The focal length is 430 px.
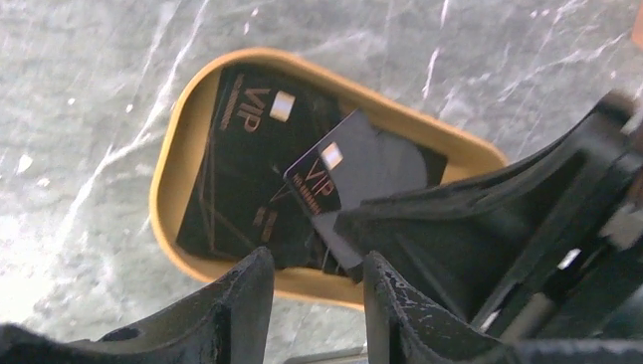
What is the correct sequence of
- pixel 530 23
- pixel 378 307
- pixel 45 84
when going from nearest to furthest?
pixel 378 307 < pixel 45 84 < pixel 530 23

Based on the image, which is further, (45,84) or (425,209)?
(45,84)

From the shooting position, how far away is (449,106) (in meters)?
0.267

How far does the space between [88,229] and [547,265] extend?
19.2 cm

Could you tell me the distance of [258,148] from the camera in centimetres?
19.7

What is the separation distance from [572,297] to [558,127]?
227 mm

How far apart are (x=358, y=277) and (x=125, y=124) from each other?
13.6 cm

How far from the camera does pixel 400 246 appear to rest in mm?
173

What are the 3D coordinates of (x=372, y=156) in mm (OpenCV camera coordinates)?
(27, -13, 222)

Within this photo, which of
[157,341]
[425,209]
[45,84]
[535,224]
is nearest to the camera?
[157,341]

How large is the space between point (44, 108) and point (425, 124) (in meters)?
0.174

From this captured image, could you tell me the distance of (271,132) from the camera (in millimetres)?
198

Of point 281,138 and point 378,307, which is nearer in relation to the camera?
point 378,307

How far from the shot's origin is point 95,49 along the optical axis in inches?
7.59

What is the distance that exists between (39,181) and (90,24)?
0.072 metres

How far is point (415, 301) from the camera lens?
0.093 m

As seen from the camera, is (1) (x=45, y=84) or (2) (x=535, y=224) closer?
(2) (x=535, y=224)

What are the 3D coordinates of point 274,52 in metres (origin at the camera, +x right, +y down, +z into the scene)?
(-0.019, -0.053, 0.179)

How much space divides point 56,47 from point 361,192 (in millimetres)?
151

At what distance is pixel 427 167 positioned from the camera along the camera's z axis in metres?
0.257

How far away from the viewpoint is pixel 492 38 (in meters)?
0.272

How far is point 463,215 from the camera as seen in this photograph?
0.472 ft

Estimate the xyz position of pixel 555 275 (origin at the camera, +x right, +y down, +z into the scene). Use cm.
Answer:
(7.0, 2.8, 12.4)
